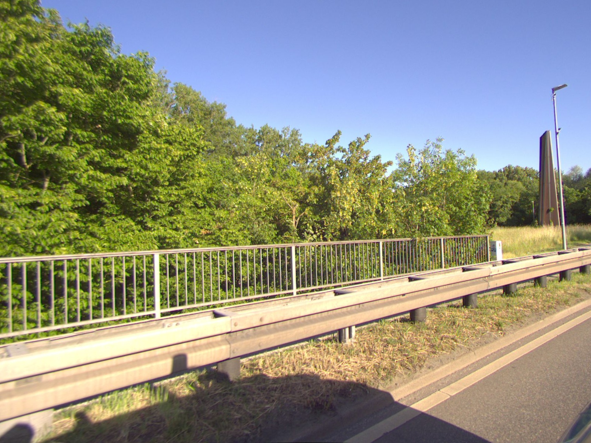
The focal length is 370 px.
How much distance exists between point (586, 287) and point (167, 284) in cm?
955

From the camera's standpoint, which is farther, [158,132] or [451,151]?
[158,132]

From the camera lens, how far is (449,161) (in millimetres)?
10491

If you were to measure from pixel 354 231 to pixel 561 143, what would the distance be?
15.8 meters

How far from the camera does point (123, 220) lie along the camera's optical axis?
32.9 feet

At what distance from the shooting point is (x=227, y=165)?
138 ft

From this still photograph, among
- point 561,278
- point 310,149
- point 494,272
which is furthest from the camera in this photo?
point 310,149

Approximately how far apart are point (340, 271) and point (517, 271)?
379cm

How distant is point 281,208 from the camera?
14.9 metres

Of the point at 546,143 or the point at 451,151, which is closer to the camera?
the point at 451,151

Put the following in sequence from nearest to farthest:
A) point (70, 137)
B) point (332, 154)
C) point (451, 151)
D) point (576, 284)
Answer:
point (576, 284) → point (70, 137) → point (451, 151) → point (332, 154)

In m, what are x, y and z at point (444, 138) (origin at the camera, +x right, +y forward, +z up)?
(4.47, 10.80, 2.39)

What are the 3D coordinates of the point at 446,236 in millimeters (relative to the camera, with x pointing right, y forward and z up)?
(4087, 9810, -385)

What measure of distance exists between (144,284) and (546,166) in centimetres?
4815

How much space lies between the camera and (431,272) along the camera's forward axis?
32.1 feet

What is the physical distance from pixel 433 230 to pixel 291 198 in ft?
23.0

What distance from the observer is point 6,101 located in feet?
19.7

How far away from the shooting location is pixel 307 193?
1488 centimetres

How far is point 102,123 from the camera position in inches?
320

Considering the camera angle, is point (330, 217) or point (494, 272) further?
point (330, 217)

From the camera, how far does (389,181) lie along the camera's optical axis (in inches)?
574

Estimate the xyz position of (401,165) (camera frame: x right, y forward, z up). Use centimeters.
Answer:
(345, 1173, 174)

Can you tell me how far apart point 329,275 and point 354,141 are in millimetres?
8478
